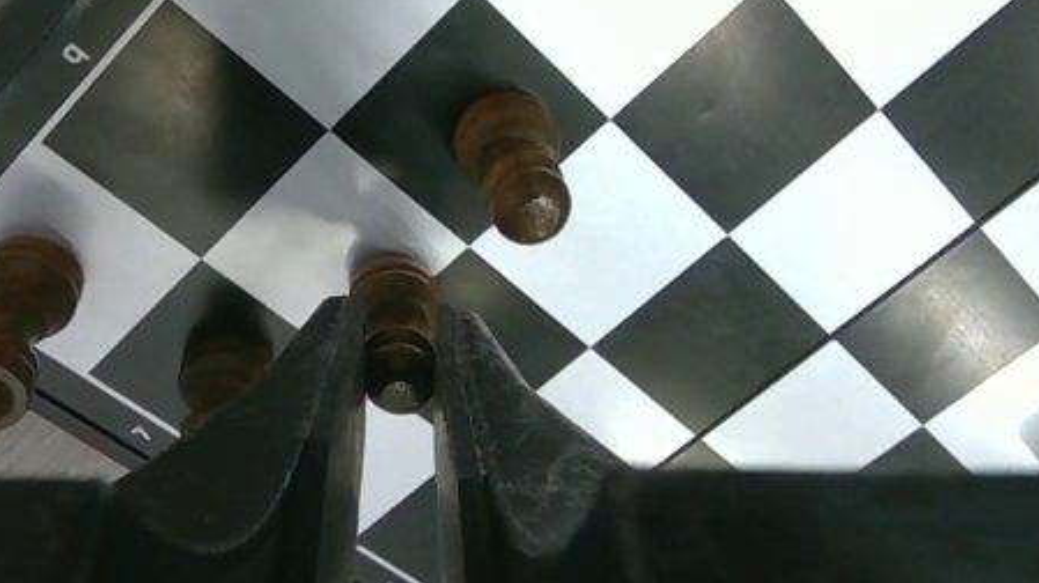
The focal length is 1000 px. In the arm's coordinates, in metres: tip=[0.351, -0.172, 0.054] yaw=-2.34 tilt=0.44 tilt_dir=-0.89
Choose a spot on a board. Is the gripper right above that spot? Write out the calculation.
Board: pixel (947, 45)
Where the gripper would land: (386, 272)
Offset right in the picture ≈ 0.090 m
Offset up in the picture ≈ 0.035 m
Picture right, in the arm's axes = (cos(yaw), sin(yaw)) = (cos(-2.34), sin(-2.34)) = (-0.696, -0.718)
Picture up, in the arm's axes = (-sin(yaw), cos(yaw)) = (0.718, -0.696)
Move = offset right × picture right + offset up × picture up = 0.090 × (-0.696, -0.718) + 0.035 × (0.718, -0.696) = (-0.038, -0.089) m
New position = tip + move = (0.351, -0.172) + (-0.038, -0.089) = (0.313, -0.261) m
Distance to move = √((-0.038)² + (-0.089)²) = 0.097 m
Lined up (within 0.02 m)? 0.097 ≥ 0.02, so no
